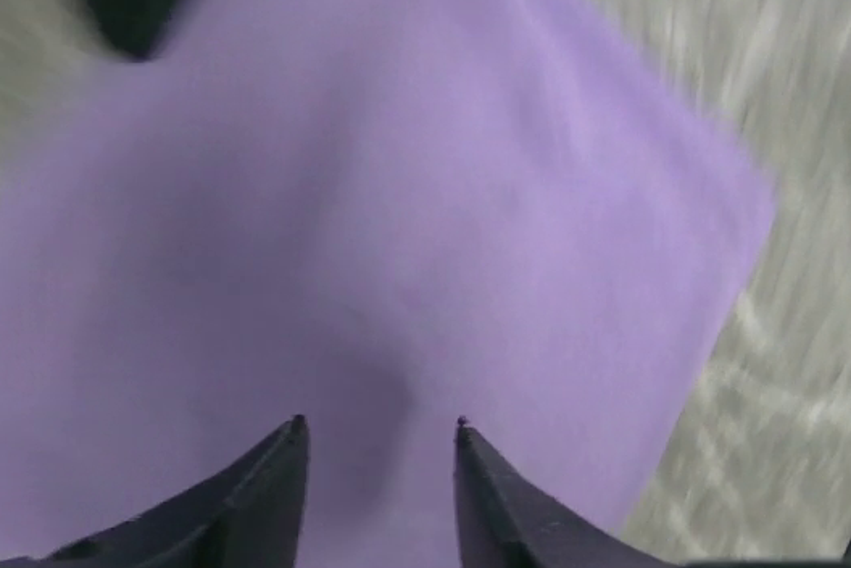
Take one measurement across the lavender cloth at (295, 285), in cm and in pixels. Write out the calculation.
Real size: about 23.9 cm
Endpoints: (35, 157), (655, 463)
Size in the image = sqrt((655 - 35)^2 + (463 - 157)^2) = 691 px
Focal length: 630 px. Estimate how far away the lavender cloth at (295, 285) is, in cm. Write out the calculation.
Distance = focal length * real size / size in the image = 630 * 23.9 / 691 = 21.8 cm
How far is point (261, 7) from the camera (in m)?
0.18
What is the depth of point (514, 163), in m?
0.22
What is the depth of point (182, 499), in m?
0.10
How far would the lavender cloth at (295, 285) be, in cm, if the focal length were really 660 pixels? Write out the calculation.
Distance = focal length * real size / size in the image = 660 * 23.9 / 691 = 22.8 cm
